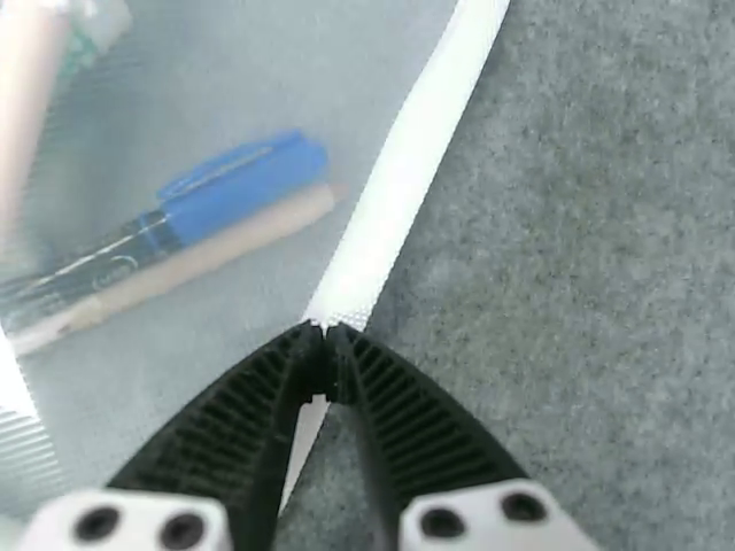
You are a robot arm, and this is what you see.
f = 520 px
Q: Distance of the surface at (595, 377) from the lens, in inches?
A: Roughly 6.5 in from the viewpoint.
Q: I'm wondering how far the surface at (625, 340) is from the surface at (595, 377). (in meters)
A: Roughly 0.016 m in a straight line.
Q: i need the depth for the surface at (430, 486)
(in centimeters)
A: 8.0 cm or so.
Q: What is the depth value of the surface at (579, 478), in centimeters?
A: Its depth is about 16.0 cm.
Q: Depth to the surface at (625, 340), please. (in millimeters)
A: The camera is 168 mm from the surface at (625, 340).
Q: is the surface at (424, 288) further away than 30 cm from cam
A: No.
